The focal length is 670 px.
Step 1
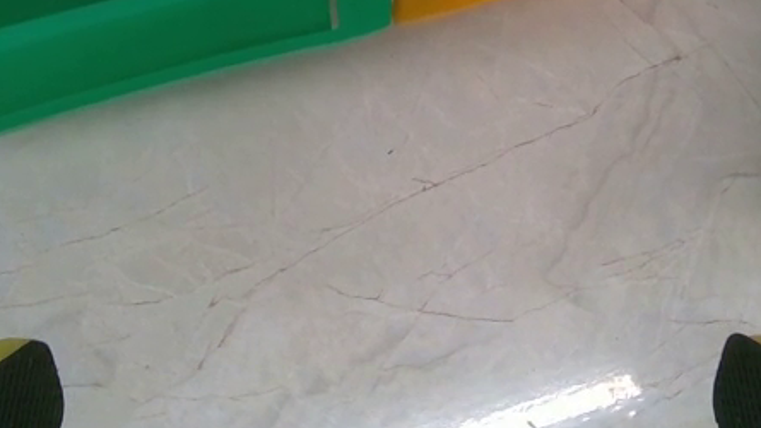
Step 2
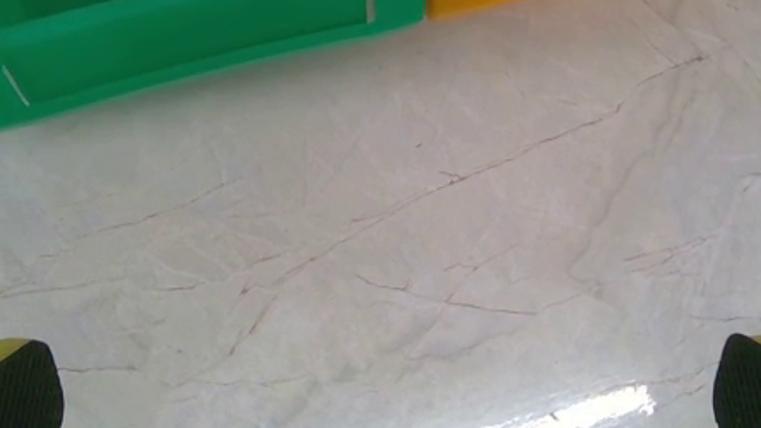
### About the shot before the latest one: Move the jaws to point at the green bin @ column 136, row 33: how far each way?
left: 5.8 centimeters; up: 2.2 centimeters

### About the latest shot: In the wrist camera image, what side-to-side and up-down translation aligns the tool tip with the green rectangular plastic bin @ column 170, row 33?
left: 5.3 centimeters; up: 1.9 centimeters

